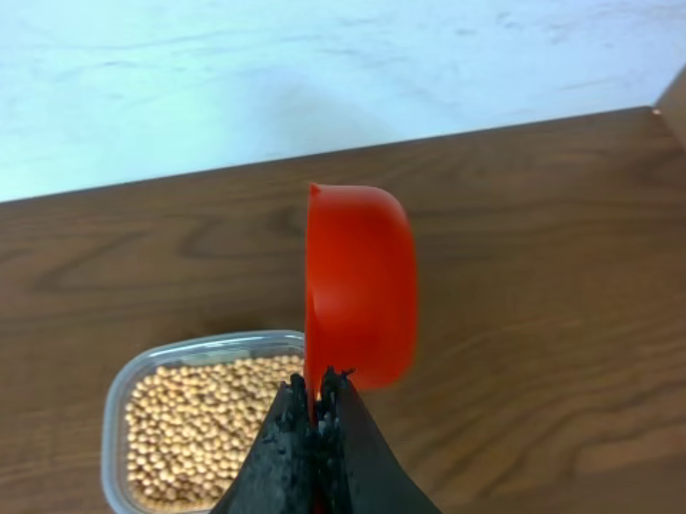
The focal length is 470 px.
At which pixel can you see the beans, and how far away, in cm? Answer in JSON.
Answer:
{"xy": [206, 429], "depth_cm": 31.0}

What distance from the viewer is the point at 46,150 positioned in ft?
1.338

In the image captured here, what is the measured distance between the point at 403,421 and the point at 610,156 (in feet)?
1.305

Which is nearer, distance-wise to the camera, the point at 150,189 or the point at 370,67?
the point at 370,67

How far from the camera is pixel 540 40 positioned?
470 mm

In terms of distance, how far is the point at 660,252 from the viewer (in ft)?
1.614

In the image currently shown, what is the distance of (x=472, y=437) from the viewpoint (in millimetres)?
380

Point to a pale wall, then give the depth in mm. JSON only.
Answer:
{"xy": [279, 86], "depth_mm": 425}

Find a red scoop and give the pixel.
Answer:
(360,286)

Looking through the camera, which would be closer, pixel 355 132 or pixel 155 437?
pixel 155 437

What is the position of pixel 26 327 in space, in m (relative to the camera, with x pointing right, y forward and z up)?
(-0.280, 0.385, -0.063)

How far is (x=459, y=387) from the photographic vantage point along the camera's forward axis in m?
0.398

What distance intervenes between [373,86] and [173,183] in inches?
8.98

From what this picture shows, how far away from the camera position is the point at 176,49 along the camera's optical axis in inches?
14.31

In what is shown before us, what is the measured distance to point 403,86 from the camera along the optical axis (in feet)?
1.538

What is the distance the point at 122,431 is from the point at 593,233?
46.9 centimetres

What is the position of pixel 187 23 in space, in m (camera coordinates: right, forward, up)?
(-0.121, 0.349, 0.182)

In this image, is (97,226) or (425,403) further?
(97,226)

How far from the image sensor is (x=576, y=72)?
52.3cm

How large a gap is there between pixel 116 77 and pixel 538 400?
1.448ft
